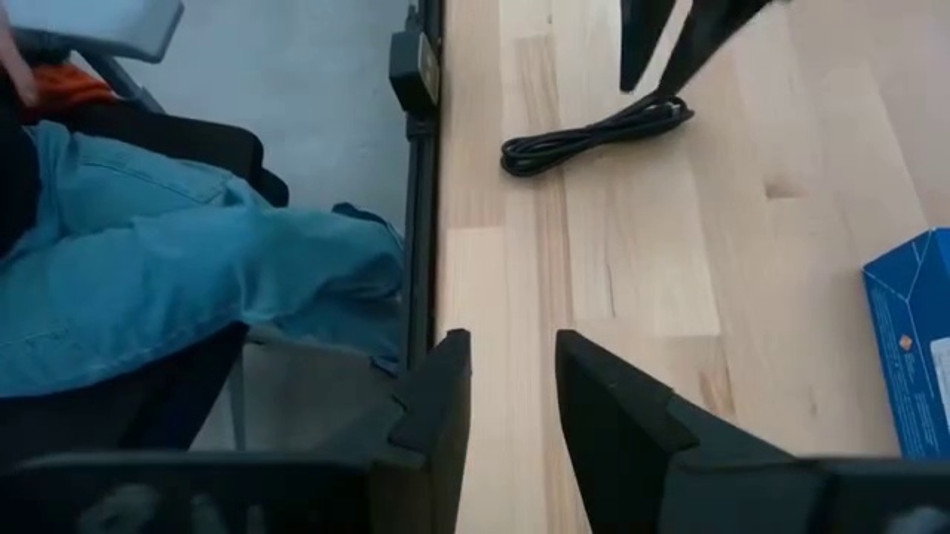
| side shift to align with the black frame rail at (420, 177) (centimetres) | left by 5.3 |
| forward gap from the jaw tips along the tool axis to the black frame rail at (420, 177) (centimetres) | 26.8 |
